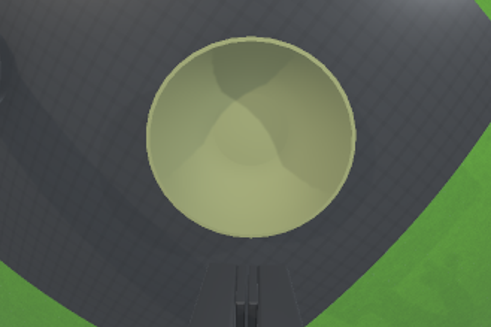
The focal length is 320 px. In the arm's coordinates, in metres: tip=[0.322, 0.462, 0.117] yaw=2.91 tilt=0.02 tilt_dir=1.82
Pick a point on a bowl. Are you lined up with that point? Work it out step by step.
Bowl: at (251, 136)
Spot straight below the gripper: (249, 125)
Gap right in the image: about 0.002 m
Gap up in the image: about -0.010 m
Image right, in the arm's axes = (cos(yaw), sin(yaw)) = (cos(2.91), sin(2.91)) = (-0.973, 0.230)
Image up, in the arm's axes = (-sin(yaw), cos(yaw)) = (-0.230, -0.973)
Move = gap right * image right + gap up * image up = 0.002 * (-0.973, 0.230) + (-0.010) * (-0.230, -0.973) = (0.000, 0.010) m
New position = tip + move = (0.322, 0.462) + (0.000, 0.010) = (0.322, 0.472) m
Distance to move = sqrt(0.000^2 + 0.010^2) = 0.010 m
Lined up (within 0.02 m)? 0.010 < 0.02, so yes
